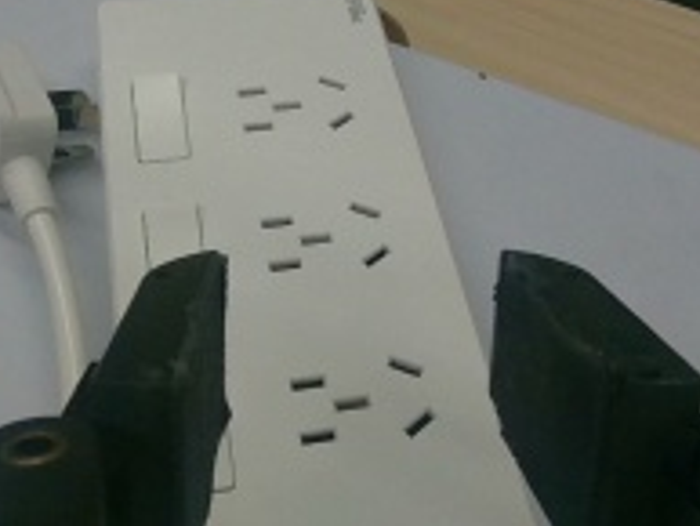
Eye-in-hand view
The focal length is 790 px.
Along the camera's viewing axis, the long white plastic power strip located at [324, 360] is 18.4 cm out.
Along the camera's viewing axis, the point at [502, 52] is 30.8 cm out.
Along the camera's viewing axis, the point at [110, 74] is 22.0 cm out.
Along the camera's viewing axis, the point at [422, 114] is 25.8 cm out.
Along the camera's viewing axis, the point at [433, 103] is 26.1 cm out.
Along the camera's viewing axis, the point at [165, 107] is 21.5 cm out.
